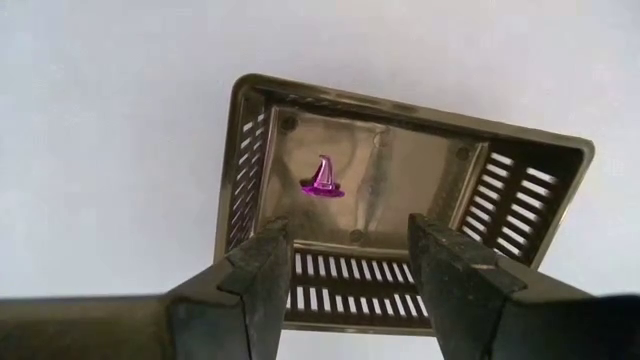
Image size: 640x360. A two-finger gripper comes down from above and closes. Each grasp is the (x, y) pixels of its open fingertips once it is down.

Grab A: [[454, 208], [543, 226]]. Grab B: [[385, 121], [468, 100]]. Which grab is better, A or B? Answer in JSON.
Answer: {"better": "A", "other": "too_narrow"}

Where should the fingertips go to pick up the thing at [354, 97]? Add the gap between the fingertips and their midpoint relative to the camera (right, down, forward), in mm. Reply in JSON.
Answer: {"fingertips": [[401, 135], [415, 77]], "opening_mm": 27, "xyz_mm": [41, -35, 151]}

